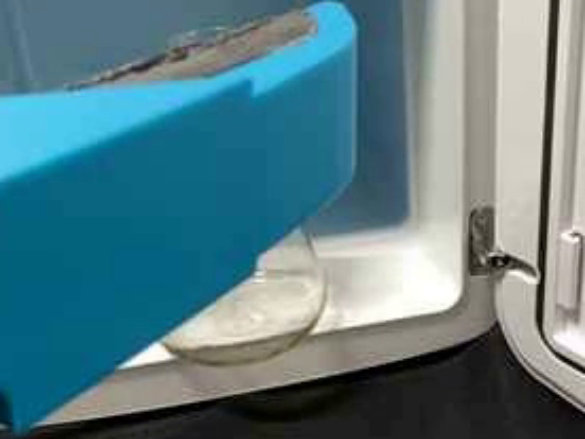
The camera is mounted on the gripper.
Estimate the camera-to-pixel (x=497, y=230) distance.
Roughly 0.406 meters.
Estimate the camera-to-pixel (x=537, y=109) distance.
Roughly 0.359 meters.
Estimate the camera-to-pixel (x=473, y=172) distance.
Roughly 0.402 meters.
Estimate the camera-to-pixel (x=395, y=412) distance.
Roughly 0.415 meters.
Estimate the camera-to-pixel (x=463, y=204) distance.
Roughly 0.413 meters.
